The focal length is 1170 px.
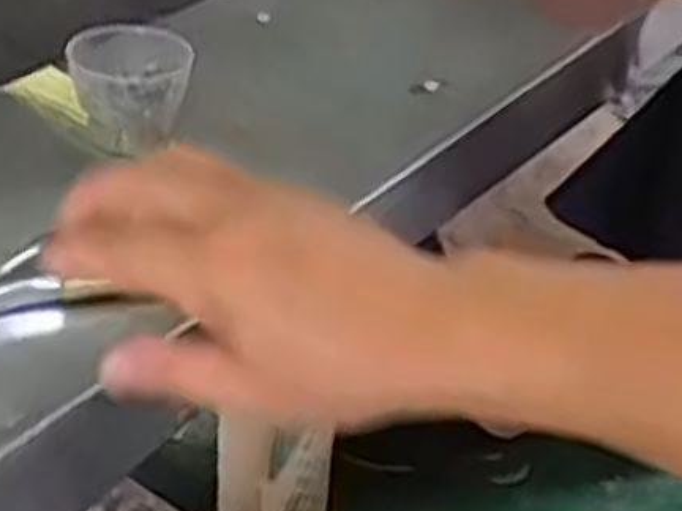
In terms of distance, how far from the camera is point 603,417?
15.09 inches

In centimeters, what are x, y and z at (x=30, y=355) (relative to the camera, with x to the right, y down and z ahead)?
(-12.9, 4.2, 48.2)

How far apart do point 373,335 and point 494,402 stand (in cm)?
4.7

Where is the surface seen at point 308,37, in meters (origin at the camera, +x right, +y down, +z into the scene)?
(-0.026, -0.176, 0.938)

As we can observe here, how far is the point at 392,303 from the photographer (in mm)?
383

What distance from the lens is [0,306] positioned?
1.627 feet

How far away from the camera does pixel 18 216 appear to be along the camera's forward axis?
537mm

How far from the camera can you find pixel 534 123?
2.641 feet

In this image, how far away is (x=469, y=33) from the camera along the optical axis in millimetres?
931

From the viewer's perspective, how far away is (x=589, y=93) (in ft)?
2.571

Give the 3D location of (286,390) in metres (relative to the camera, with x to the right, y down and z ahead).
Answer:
(-0.018, 0.044, 0.384)

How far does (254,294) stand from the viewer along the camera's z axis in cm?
37.1

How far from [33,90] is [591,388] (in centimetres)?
39.9

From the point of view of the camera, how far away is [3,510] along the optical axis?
1.432 feet
